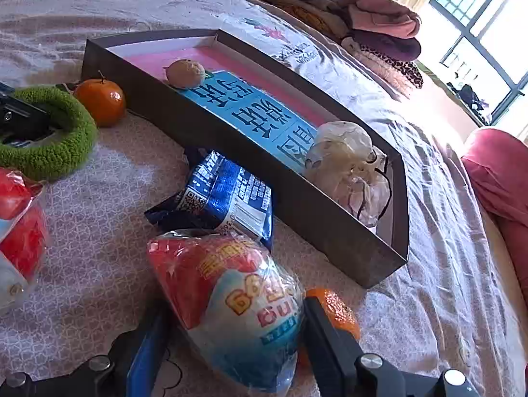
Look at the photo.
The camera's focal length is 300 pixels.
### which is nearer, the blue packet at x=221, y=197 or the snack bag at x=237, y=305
snack bag

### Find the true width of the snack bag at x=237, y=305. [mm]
46

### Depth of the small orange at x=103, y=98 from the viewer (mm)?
165

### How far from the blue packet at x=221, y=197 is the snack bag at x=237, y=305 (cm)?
6.5

